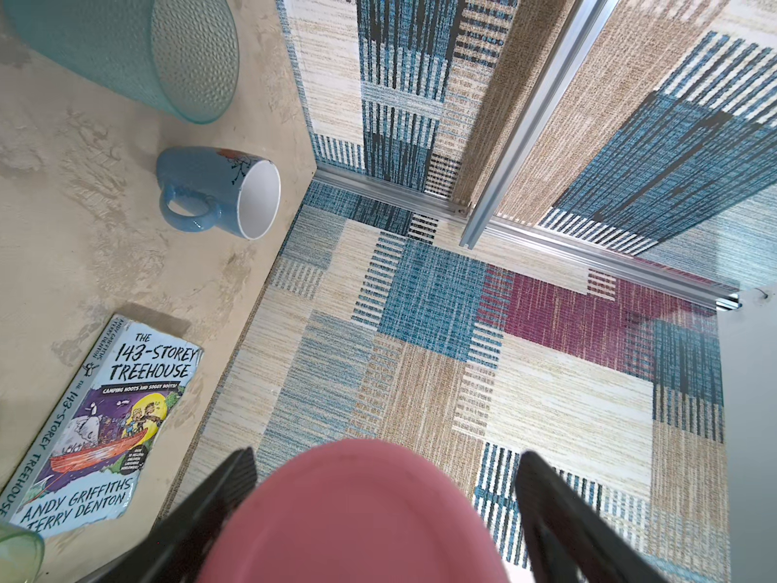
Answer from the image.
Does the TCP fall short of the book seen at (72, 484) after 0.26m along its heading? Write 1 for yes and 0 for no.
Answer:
0
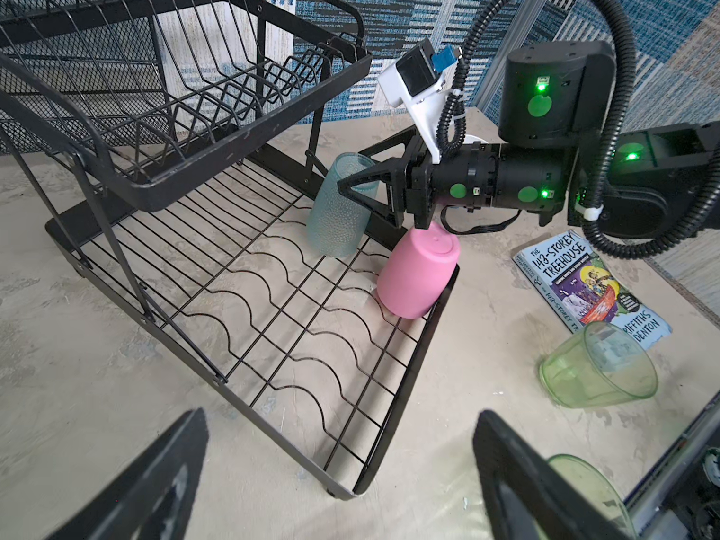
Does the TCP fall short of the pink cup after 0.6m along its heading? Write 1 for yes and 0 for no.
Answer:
0
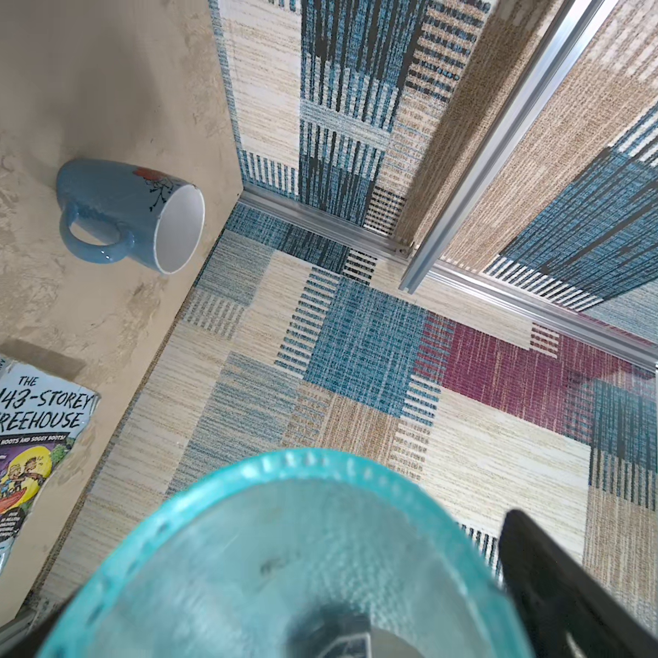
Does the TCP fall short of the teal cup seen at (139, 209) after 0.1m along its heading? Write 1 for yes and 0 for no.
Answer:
1
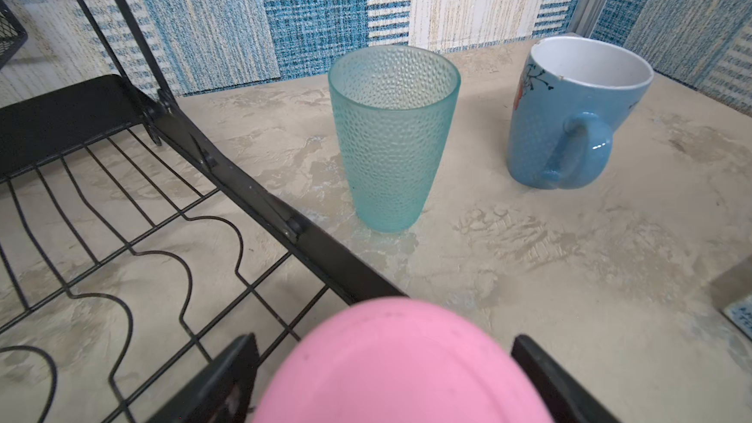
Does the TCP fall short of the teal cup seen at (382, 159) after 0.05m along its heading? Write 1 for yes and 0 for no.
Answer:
1
